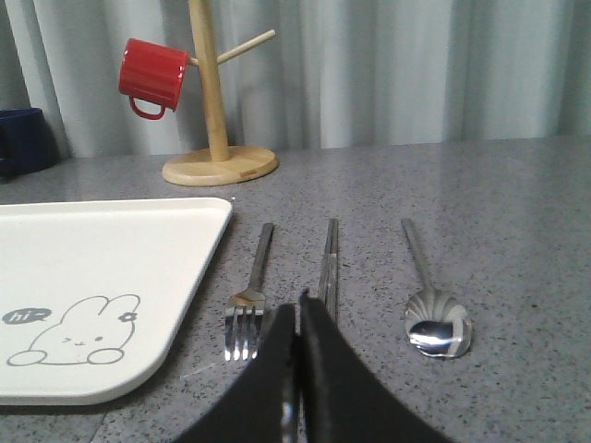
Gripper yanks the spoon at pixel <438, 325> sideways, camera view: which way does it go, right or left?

left

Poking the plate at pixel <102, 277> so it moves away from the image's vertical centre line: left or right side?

right

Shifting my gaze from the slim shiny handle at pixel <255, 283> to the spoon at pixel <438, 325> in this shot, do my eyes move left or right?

right

